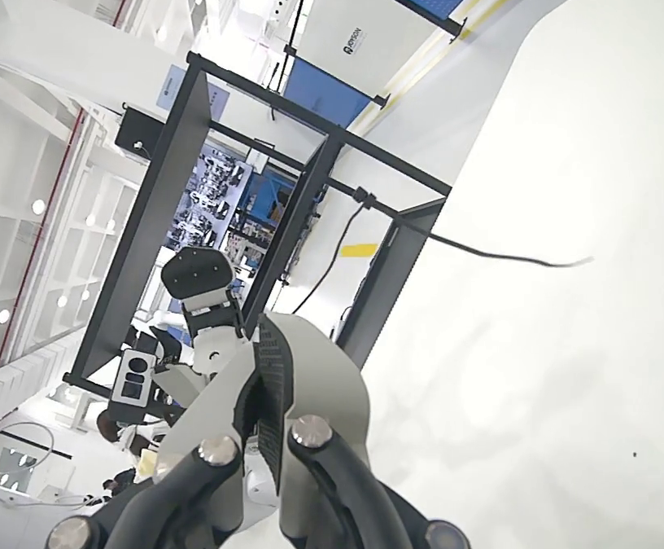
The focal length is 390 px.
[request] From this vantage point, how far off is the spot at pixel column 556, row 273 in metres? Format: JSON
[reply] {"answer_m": 0.34}
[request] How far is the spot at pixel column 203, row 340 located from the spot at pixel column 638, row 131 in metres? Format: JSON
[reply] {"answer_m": 0.37}
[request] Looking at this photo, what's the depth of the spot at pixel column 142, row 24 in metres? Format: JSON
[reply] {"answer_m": 4.07}
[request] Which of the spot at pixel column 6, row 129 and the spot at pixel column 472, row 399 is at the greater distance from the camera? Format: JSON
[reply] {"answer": "spot at pixel column 6, row 129"}
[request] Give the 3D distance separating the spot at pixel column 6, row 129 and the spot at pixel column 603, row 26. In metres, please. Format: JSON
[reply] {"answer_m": 4.46}
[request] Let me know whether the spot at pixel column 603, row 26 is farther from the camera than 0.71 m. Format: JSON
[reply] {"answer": false}
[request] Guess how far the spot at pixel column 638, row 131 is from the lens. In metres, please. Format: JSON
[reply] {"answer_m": 0.33}
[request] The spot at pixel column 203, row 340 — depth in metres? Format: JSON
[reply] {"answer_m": 0.29}
